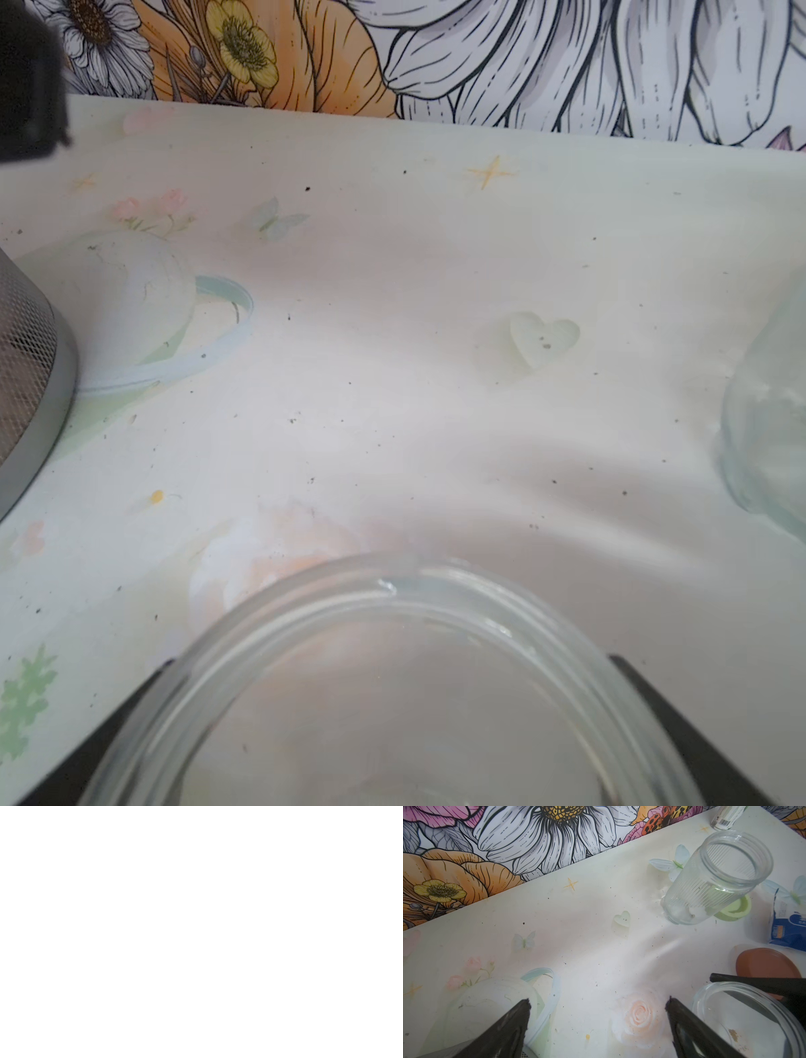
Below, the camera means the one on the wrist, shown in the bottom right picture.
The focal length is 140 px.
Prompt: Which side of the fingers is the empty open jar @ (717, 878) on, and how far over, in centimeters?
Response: Approximately 14 cm right.

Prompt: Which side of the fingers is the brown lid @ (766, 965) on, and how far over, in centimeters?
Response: Approximately 28 cm right.

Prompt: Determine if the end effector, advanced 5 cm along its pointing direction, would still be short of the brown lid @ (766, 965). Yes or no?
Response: yes

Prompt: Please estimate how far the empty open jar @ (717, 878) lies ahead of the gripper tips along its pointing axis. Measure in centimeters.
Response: Around 11 cm to go.

